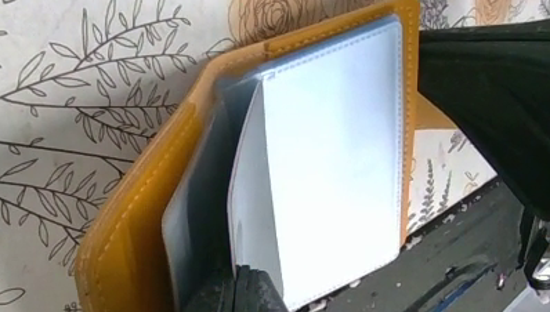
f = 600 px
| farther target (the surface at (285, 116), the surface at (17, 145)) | the surface at (285, 116) |
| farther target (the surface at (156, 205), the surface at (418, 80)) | the surface at (418, 80) |
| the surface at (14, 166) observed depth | 5.1 in |
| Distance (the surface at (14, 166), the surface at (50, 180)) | 0.4 in |
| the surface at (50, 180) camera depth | 5.3 in |
